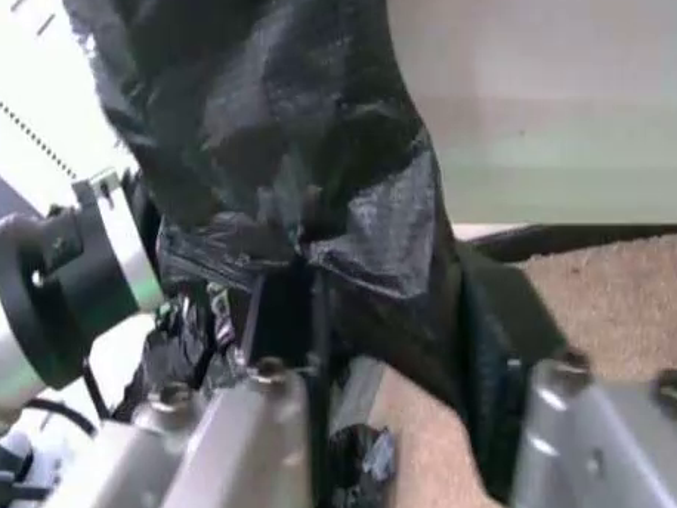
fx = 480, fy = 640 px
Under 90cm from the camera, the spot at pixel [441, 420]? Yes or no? Yes.
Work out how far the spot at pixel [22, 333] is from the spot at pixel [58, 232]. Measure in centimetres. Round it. Roughly 4cm.
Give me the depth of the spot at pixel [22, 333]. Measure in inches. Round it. Estimated at 8in.
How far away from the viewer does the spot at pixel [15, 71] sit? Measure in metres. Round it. Roughly 1.13m from the viewpoint.
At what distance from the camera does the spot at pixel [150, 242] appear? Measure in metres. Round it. The camera is 0.22m from the spot at pixel [150, 242].
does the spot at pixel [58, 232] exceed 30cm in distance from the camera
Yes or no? No.
